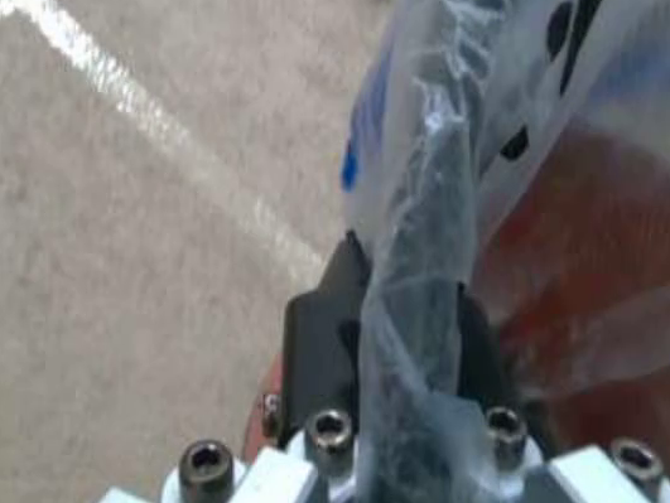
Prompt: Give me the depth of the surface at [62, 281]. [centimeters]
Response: 56.0 cm.

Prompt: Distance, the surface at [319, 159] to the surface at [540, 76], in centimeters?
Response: 63.2 cm.

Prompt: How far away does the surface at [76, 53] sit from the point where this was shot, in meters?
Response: 0.708 m.

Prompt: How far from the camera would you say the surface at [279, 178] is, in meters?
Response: 0.716 m.

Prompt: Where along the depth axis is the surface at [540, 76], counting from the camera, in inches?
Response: 5.0 in.

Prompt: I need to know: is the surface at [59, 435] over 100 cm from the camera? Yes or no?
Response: No.

